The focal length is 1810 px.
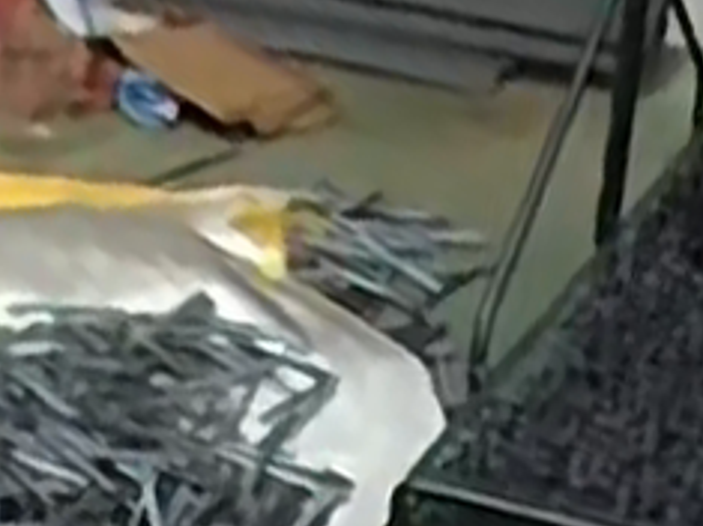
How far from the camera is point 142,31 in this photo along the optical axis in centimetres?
140.2

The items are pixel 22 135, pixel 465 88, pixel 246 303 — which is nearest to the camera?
pixel 246 303

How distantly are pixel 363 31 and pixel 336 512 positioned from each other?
0.722 meters

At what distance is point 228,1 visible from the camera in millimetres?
1555

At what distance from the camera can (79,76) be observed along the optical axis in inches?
53.19

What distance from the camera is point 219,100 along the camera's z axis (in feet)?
4.705

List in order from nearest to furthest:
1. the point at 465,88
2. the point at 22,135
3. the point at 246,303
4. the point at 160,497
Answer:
the point at 160,497, the point at 246,303, the point at 22,135, the point at 465,88

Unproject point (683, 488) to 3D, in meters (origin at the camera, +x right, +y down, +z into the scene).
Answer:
(0.135, 0.092, 0.761)

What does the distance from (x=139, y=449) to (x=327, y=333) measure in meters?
0.185

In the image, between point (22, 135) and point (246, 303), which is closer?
point (246, 303)

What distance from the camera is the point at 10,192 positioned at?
102.2 centimetres

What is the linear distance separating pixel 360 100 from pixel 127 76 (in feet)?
0.669

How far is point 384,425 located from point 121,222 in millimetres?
228

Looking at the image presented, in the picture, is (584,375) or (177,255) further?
(177,255)

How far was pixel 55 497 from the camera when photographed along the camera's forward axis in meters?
0.767

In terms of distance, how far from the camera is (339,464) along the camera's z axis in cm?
88.2

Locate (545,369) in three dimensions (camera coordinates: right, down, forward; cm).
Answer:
(8.9, 4.8, 84.3)

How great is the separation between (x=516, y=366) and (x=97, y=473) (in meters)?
0.202

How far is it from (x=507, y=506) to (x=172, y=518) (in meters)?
0.143

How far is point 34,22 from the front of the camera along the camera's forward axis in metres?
1.357

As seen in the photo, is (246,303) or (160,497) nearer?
(160,497)

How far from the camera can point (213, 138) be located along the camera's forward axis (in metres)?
1.285

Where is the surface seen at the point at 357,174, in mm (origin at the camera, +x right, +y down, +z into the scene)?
(4, -67, 1372)
